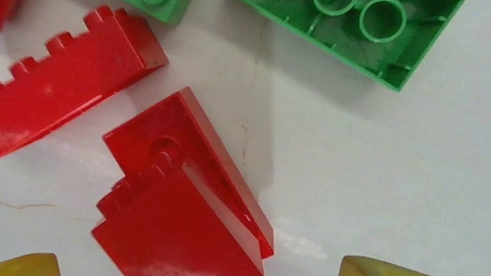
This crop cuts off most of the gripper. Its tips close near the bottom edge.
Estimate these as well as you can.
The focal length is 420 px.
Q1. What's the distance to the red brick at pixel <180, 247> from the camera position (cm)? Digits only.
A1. 11.2

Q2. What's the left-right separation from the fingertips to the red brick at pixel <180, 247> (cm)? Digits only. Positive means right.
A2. -0.5

